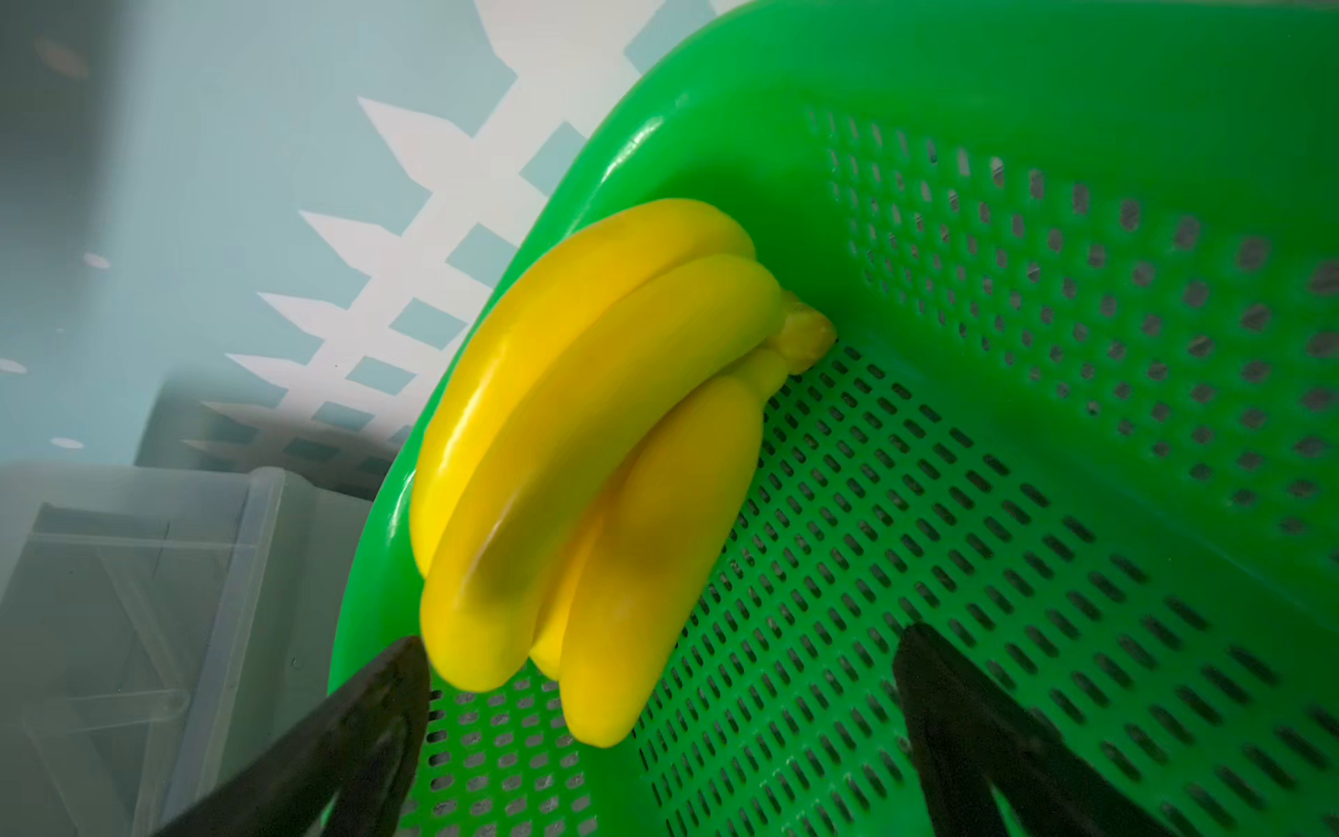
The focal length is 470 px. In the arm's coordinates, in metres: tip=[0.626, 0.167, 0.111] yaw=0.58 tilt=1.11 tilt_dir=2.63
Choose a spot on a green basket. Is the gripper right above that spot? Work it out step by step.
Green basket: at (1034, 187)
Where the gripper would land: (843, 666)
Error right in the image ≈ 0.083 m
Error up in the image ≈ 0.081 m
Image right, in the arm's axes = (cos(yaw), sin(yaw)) = (cos(0.58), sin(0.58)) = (0.836, 0.548)
Image up, in the arm's axes = (-sin(yaw), cos(yaw)) = (-0.548, 0.836)
Move = error right * image right + error up * image up = 0.083 * (0.836, 0.548) + 0.081 * (-0.548, 0.836) = (0.025, 0.113) m
New position = tip + move = (0.626, 0.167) + (0.025, 0.113) = (0.651, 0.280) m
Distance to move = sqrt(0.025^2 + 0.113^2) = 0.116 m
Lined up (within 0.02 m)? 0.116 >= 0.02, so no
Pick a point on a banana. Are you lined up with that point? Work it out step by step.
Banana: at (648, 239)
Where the gripper would land: (843, 666)
Error right in the image ≈ 0.007 m, after correcting for the viewing angle (in raw pixels, the point is left of the landing spot)
Error up in the image ≈ 0.095 m
Image right, in the arm's axes = (cos(yaw), sin(yaw)) = (cos(0.58), sin(0.58)) = (0.836, 0.548)
Image up, in the arm's axes = (-sin(yaw), cos(yaw)) = (-0.548, 0.836)
Move = error right * image right + error up * image up = 0.007 * (0.836, 0.548) + 0.095 * (-0.548, 0.836) = (-0.046, 0.083) m
New position = tip + move = (0.626, 0.167) + (-0.046, 0.083) = (0.580, 0.250) m
Distance to move = sqrt((-0.046)^2 + 0.083^2) = 0.095 m
Lined up (within 0.02 m)? 0.095 >= 0.02, so no
